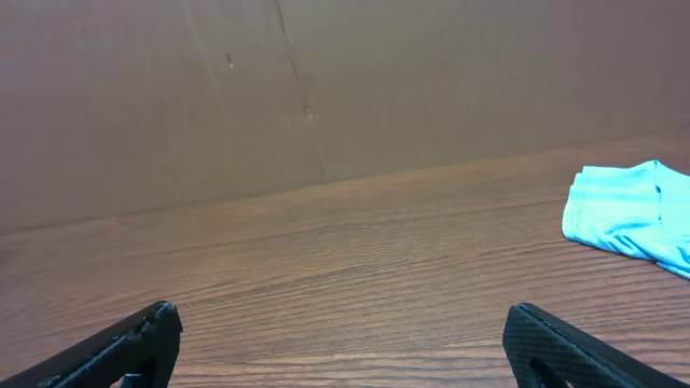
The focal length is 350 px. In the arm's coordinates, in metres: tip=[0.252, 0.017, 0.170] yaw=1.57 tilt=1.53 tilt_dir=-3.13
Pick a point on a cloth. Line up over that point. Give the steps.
Cloth: pixel (626, 215)
Where the gripper would land: below the image
Offset right in the image ≈ 0.277 m
Offset up in the image ≈ 0.256 m
Image right, in the arm's axes = (cos(yaw), sin(yaw)) = (cos(1.57), sin(1.57)) = (0.001, 1.000)
Image up, in the arm's axes = (-sin(yaw), cos(yaw)) = (-1.000, 0.001)
Move = offset right × image right + offset up × image up = 0.277 × (0.001, 1.000) + 0.256 × (-1.000, 0.001) = (-0.256, 0.277) m
New position = tip + move = (0.252, 0.017) + (-0.256, 0.277) = (-0.004, 0.294) m
Length of the move = √((-0.256)² + 0.277²) = 0.377 m
Lined up to begin with (within 0.02 m)? 0.377 ≥ 0.02, so no
